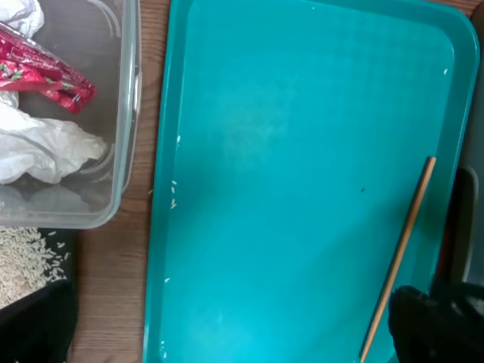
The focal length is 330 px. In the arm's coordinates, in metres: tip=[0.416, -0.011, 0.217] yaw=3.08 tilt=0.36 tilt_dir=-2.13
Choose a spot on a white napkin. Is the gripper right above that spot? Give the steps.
White napkin: pixel (7, 141)
Spot straight below the gripper: (192, 185)
Offset right in the picture ~ -0.141 m
Offset up in the picture ~ 0.041 m
Picture right, in the arm's axes = (cos(yaw), sin(yaw)) = (cos(3.08), sin(3.08)) = (-0.998, 0.062)
Picture up, in the arm's axes = (-sin(yaw), cos(yaw)) = (-0.062, -0.998)
Move = offset right * picture right + offset up * picture up = -0.141 * (-0.998, 0.062) + 0.041 * (-0.062, -0.998) = (0.138, -0.050) m
New position = tip + move = (0.416, -0.011) + (0.138, -0.050) = (0.554, -0.061) m
Distance to move = sqrt(0.138**2 + (-0.050)**2) = 0.147 m
Lined up (within 0.02 m)? 0.147 >= 0.02, so no
